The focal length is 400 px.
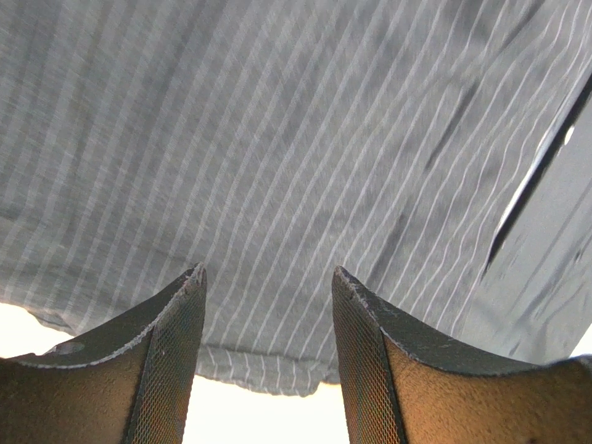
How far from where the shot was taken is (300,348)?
304 mm

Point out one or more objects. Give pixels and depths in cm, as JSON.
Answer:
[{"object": "striped cloth", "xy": [240, 166], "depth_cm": 26.1}]

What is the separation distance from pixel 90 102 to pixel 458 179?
9.85 inches

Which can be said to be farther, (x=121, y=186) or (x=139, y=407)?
(x=121, y=186)

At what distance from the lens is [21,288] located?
0.249 metres

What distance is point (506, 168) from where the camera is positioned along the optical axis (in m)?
0.299

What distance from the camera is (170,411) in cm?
9.4

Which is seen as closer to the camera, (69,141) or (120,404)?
(120,404)

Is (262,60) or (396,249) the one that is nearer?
(262,60)

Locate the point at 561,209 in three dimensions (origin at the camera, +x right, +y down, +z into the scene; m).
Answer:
(0.204, -0.010, 0.320)

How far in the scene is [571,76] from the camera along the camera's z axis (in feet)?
0.958

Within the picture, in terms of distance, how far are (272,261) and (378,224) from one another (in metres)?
0.080

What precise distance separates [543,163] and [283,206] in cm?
19.9

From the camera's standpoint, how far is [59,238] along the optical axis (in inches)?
9.73

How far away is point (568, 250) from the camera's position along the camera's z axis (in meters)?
0.331

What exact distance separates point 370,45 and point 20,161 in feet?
0.753

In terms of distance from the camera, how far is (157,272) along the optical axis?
266 millimetres

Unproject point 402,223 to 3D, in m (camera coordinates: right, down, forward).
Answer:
(0.076, 0.001, 0.294)
